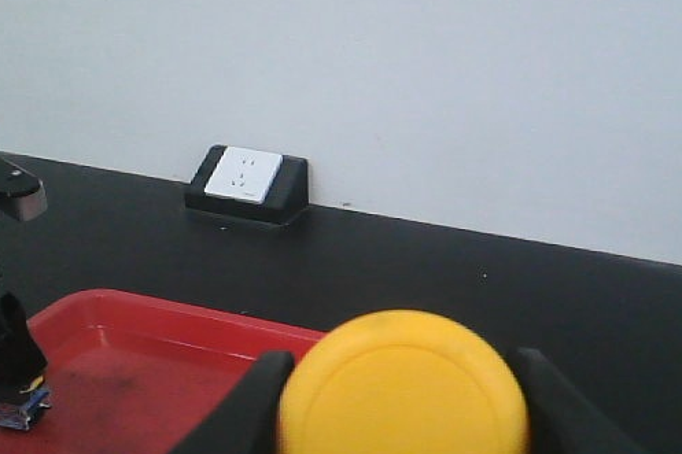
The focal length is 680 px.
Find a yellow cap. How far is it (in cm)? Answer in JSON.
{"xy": [404, 421], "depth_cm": 9.2}
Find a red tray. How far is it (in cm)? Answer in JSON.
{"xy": [142, 366], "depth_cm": 60.4}
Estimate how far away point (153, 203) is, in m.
0.954
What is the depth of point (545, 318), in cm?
72.8
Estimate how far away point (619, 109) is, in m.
0.818
